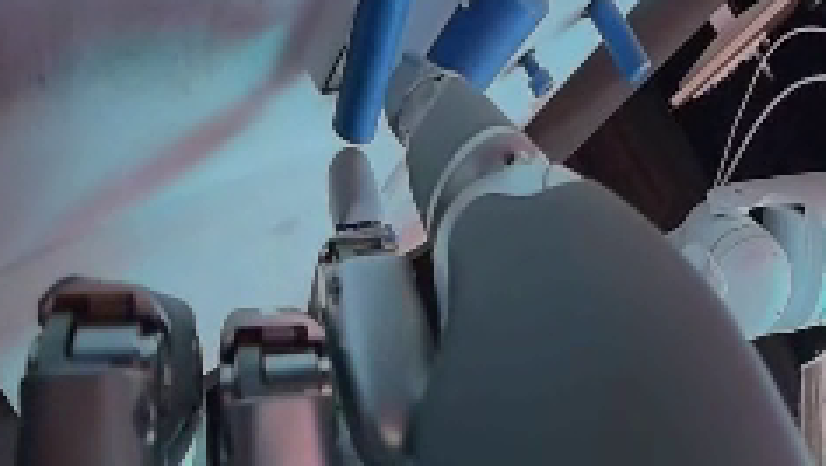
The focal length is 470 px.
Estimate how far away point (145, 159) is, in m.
0.120
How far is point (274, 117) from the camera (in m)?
0.154
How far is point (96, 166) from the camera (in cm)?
10.6
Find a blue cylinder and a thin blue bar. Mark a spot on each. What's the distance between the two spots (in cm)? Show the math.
Blue cylinder: pixel (488, 19), depth: about 14.2 cm
Thin blue bar: pixel (383, 43), depth: about 12.3 cm
Gap across the image: about 3.2 cm
Depth gap = 14.2 - 12.3 = 1.9 cm
Straight-line distance = sqrt(gap across the image^2 + depth gap^2) = sqrt(3.2^2 + 1.9^2) = 3.7 cm
